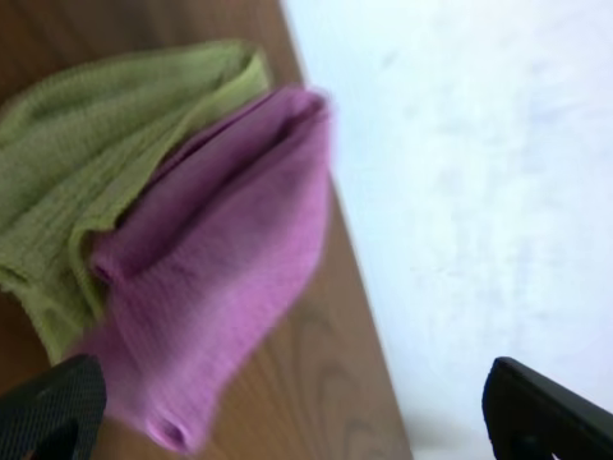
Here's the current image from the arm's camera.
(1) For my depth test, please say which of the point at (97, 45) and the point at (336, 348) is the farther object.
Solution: The point at (336, 348)
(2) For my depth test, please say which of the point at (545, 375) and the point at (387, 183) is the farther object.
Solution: The point at (545, 375)
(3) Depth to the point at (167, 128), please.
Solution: Approx. 18.9 cm
